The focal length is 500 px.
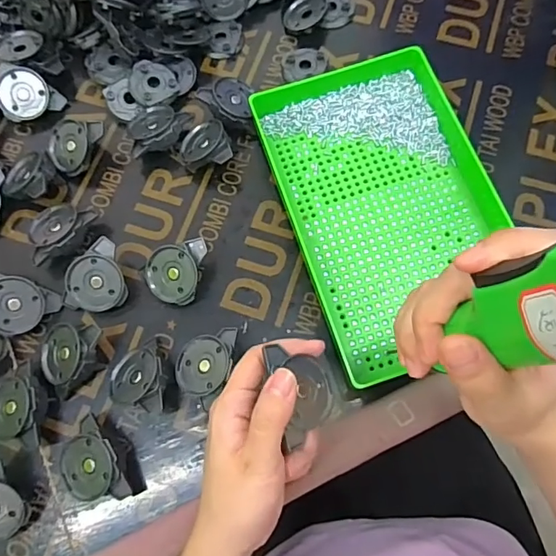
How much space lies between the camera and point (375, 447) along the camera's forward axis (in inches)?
13.46

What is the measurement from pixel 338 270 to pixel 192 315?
11.9 cm

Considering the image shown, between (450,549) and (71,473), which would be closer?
(71,473)

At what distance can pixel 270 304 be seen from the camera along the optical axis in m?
0.386

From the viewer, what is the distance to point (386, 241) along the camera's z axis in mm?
383

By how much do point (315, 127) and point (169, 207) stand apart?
13.9 cm

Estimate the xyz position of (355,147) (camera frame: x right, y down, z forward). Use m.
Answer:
(0.064, -0.108, 0.409)

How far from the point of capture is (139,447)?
1.173 feet

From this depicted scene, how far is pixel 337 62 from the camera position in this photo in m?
0.449

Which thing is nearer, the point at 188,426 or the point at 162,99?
the point at 188,426

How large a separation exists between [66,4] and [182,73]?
117mm

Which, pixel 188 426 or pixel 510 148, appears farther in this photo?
pixel 510 148

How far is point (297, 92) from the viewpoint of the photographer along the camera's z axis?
418 millimetres

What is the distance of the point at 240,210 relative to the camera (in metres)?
0.412

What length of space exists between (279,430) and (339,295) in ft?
0.419

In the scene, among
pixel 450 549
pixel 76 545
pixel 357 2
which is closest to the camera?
pixel 76 545

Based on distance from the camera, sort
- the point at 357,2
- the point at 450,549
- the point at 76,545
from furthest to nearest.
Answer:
1. the point at 357,2
2. the point at 450,549
3. the point at 76,545

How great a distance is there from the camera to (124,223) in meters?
0.412

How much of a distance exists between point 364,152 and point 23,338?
0.308 m

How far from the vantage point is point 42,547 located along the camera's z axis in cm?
33.6

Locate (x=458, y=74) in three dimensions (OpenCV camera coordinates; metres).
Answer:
(0.160, -0.181, 0.441)

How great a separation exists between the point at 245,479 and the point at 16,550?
18.5cm

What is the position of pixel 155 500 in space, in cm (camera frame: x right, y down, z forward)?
(-8.6, 15.6, 34.8)
